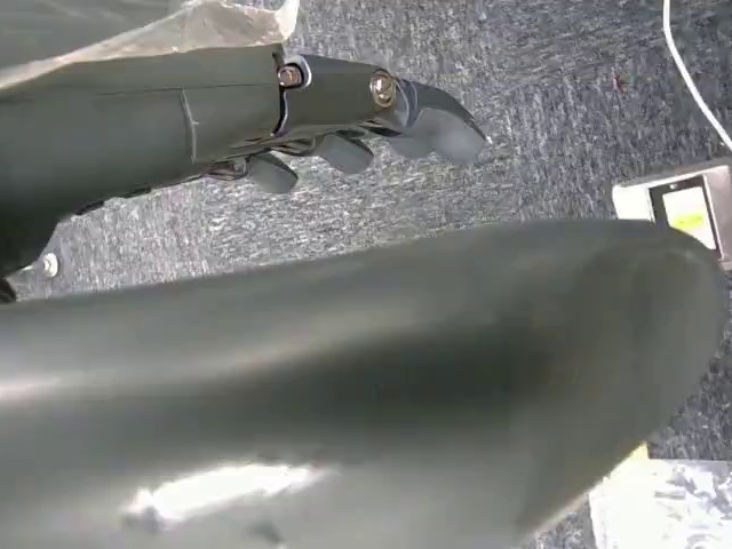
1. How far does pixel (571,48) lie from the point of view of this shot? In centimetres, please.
57.5
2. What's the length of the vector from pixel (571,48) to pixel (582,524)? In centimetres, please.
56.1
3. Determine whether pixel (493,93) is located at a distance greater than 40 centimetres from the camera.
yes
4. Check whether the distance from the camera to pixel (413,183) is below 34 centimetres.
no
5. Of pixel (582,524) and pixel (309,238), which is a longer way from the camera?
pixel (309,238)
